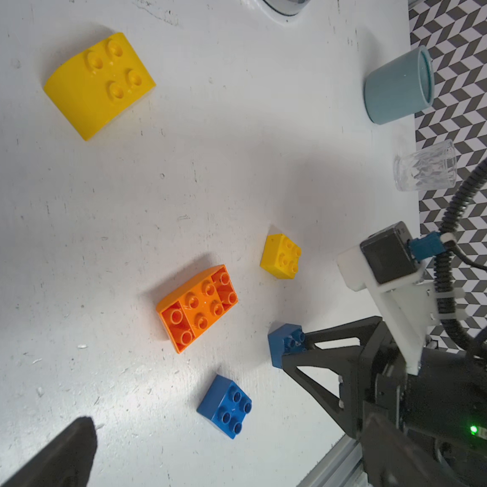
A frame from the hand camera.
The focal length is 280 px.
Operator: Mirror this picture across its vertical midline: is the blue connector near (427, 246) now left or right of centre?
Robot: Left
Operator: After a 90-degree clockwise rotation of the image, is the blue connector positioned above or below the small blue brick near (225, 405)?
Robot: Below
